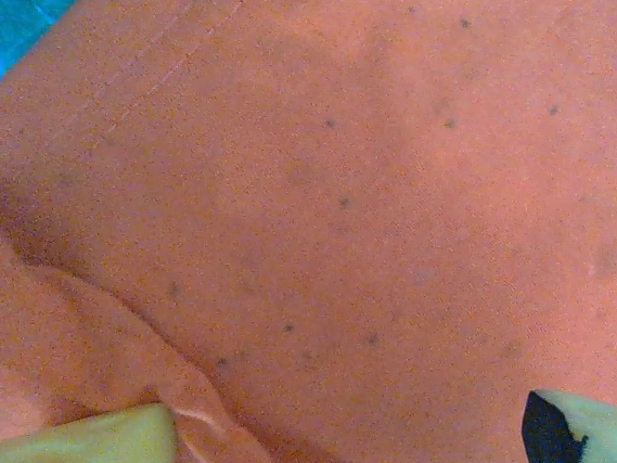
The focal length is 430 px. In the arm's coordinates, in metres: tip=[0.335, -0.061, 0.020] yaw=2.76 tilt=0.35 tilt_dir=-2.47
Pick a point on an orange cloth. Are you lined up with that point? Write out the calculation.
Orange cloth: pixel (362, 219)
Going straight down, the gripper lands at: (341, 396)
Gap right in the picture ≈ 0.006 m
Gap up in the picture ≈ 0.042 m
Picture right, in the arm's axes = (cos(yaw), sin(yaw)) = (cos(2.76), sin(2.76)) = (-0.928, 0.372)
Picture up, in the arm's axes = (-sin(yaw), cos(yaw)) = (-0.372, -0.928)
Move = gap right * picture right + gap up * picture up = 0.006 * (-0.928, 0.372) + 0.042 * (-0.372, -0.928) = (-0.021, -0.037) m
Goal = tip + move = (0.335, -0.061) + (-0.021, -0.037) = (0.314, -0.098) m
Distance to move = sqrt((-0.021)^2 + (-0.037)^2) = 0.043 m
Lined up (within 0.02 m)? 0.043 >= 0.02, so no
